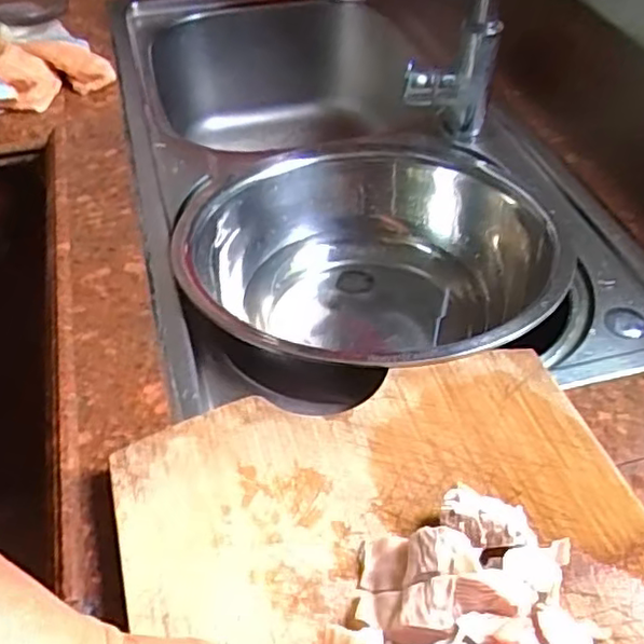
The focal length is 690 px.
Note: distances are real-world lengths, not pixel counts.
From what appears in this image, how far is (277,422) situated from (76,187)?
35.8 cm

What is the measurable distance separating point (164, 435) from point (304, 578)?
13.1 centimetres

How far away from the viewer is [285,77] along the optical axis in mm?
1060

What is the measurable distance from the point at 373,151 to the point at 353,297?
0.16 metres

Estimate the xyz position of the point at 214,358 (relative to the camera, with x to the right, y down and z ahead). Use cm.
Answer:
(-8.3, 2.8, 52.8)

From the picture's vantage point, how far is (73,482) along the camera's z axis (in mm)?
442

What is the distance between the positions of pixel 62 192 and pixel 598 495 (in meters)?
0.53

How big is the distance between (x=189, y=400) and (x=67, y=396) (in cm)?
8.6

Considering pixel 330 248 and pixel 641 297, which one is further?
pixel 330 248

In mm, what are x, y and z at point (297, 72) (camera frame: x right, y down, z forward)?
(-38, -380, 1055)

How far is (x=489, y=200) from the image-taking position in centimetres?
67.1

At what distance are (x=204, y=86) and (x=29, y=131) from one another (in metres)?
0.39

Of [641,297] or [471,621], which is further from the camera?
[641,297]

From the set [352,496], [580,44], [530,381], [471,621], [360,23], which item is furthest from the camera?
[360,23]

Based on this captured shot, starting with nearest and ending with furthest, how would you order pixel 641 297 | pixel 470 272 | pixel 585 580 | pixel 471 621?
pixel 471 621 < pixel 585 580 < pixel 641 297 < pixel 470 272

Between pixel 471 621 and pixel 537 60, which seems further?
pixel 537 60

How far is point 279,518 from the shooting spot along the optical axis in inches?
15.83

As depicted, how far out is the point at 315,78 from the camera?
1065 millimetres

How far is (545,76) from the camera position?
77.2 centimetres

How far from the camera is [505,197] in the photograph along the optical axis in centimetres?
65.8

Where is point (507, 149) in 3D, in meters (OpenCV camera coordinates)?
(0.190, -0.177, 0.711)

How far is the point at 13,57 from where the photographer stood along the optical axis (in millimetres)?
743

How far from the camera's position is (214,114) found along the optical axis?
3.479 ft
